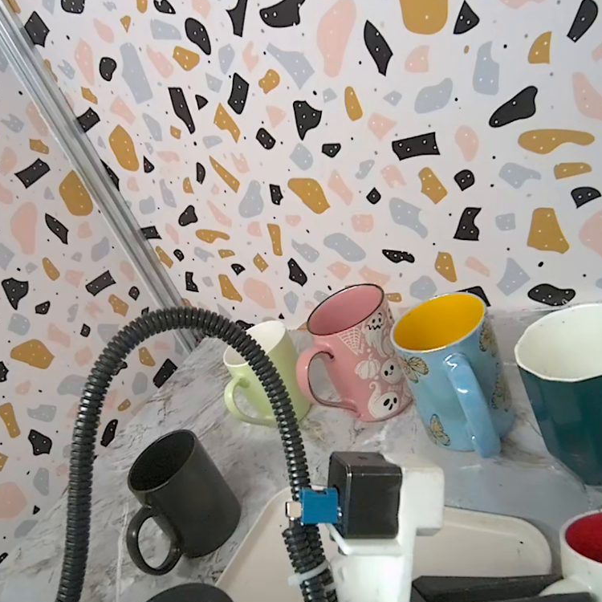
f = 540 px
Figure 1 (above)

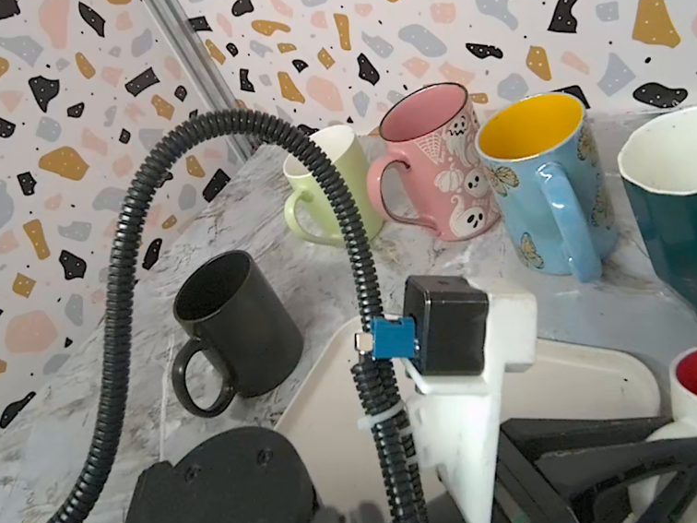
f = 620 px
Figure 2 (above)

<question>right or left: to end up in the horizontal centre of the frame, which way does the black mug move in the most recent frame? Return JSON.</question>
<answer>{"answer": "right"}</answer>
